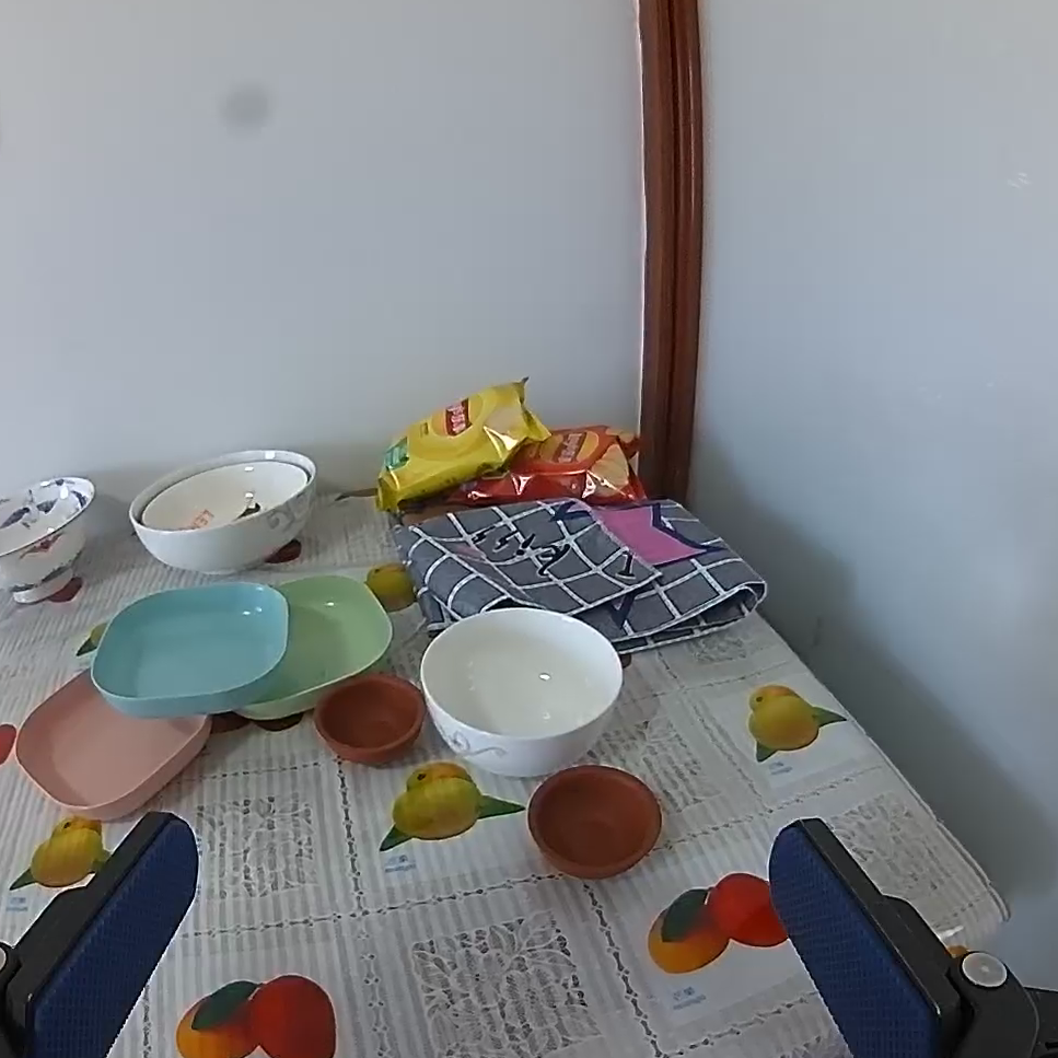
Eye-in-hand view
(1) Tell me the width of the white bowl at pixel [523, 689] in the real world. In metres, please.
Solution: 0.117 m.
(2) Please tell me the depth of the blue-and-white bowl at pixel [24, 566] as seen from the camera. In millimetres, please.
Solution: 542 mm.
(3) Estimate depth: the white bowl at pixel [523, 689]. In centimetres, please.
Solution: 44.6 cm.
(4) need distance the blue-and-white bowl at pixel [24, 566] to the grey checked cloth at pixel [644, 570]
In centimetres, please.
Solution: 57.7 cm.
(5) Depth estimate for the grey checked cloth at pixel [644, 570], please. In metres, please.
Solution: 0.543 m.
